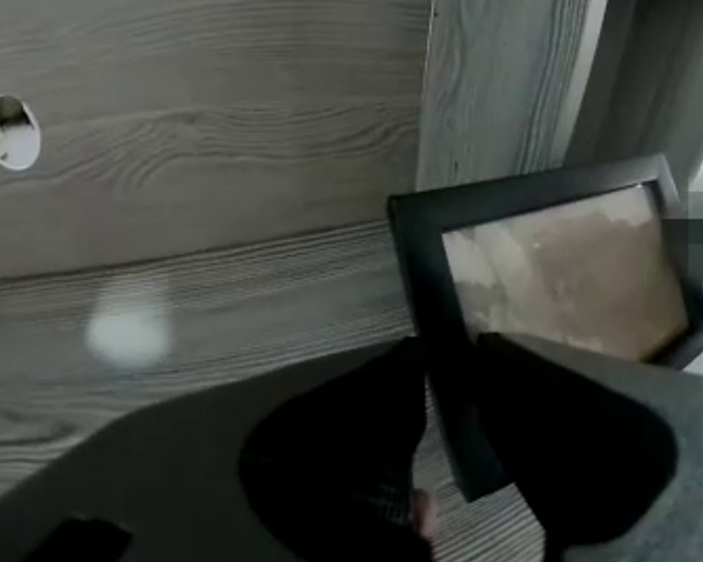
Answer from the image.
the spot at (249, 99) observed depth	18.6 cm.
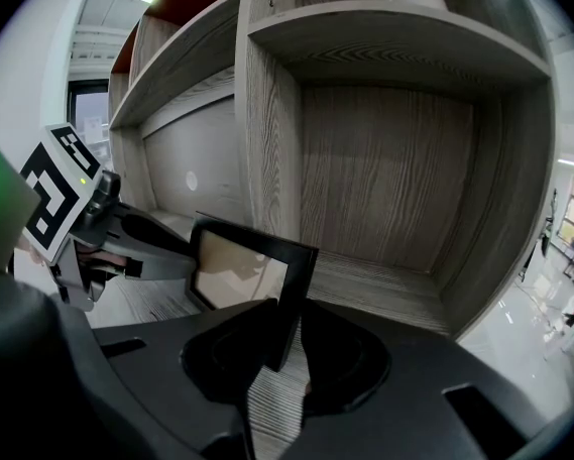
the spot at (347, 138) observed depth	18.2 cm.
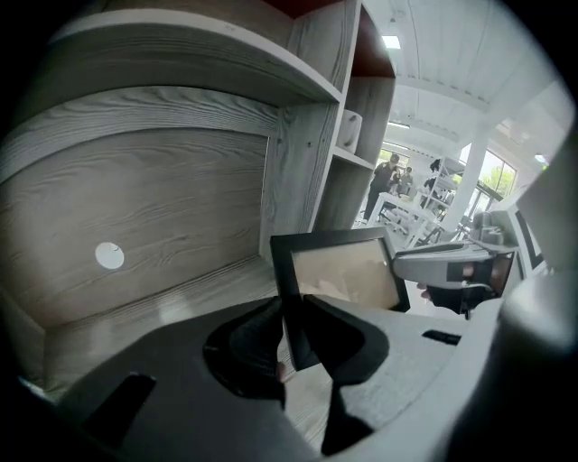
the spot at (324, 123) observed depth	14.7 cm.
